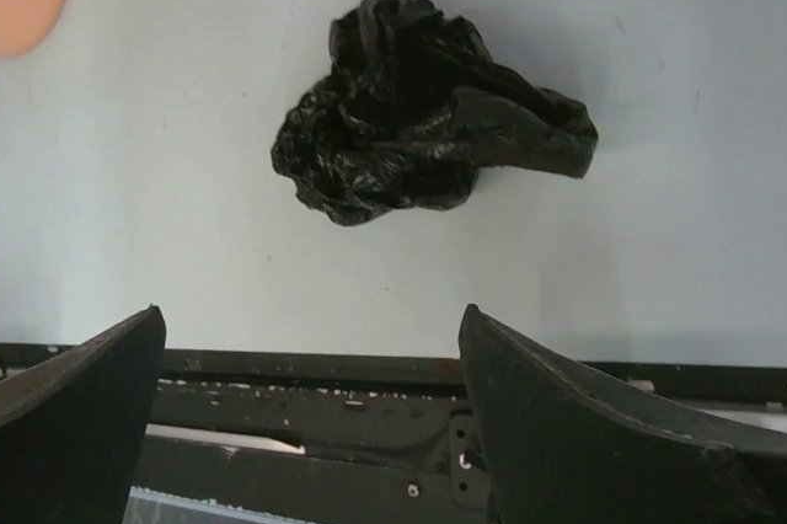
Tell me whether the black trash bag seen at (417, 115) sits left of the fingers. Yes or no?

No.

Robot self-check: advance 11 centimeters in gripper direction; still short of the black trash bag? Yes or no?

Yes.

